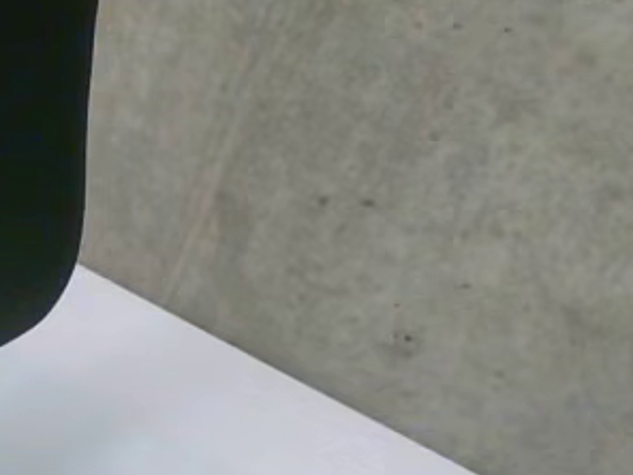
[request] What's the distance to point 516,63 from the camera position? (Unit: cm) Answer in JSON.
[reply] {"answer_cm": 64.9}
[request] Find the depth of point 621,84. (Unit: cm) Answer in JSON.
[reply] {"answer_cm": 62.9}
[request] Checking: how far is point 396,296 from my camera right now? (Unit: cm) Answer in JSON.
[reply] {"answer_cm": 71.2}
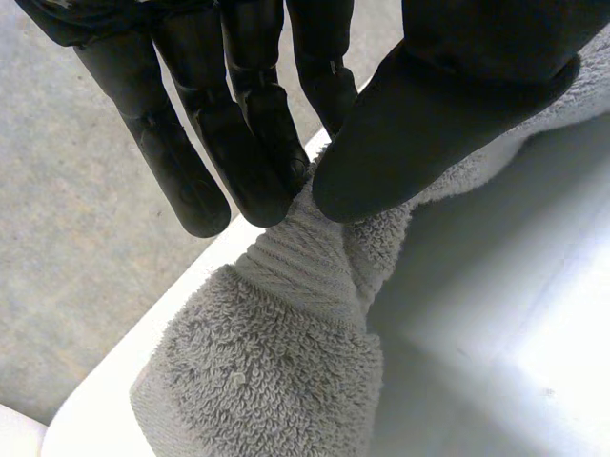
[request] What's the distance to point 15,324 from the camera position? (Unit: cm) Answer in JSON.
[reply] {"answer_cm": 55.5}
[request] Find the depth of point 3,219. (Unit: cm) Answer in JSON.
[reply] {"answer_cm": 53.0}
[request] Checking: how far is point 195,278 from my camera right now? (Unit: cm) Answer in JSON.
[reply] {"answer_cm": 60.0}
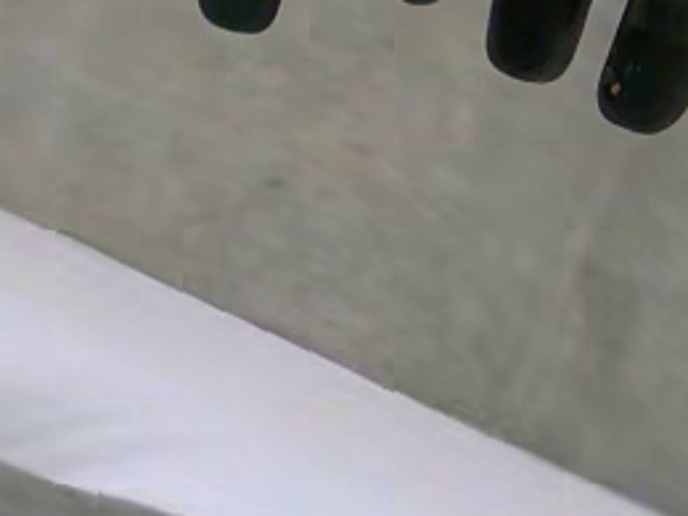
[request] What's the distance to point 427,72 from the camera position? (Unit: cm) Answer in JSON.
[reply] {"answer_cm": 68.8}
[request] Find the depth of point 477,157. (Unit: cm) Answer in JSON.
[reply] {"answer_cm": 67.5}
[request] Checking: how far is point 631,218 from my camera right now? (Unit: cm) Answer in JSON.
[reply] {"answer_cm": 63.5}
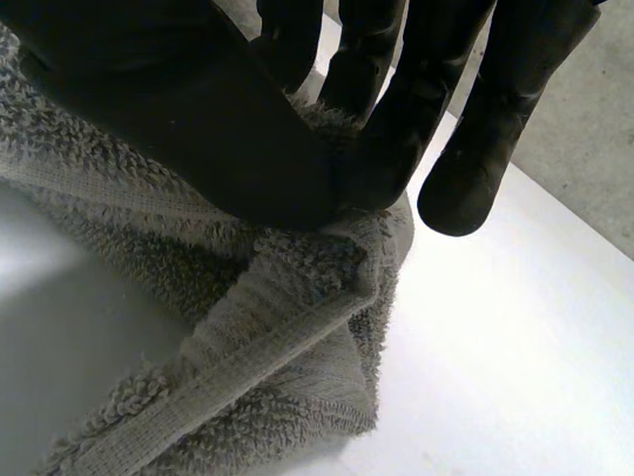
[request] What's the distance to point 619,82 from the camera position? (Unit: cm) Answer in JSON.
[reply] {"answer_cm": 52.8}
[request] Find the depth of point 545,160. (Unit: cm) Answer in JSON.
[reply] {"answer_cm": 58.8}
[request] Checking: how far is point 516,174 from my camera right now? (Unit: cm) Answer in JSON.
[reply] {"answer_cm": 57.1}
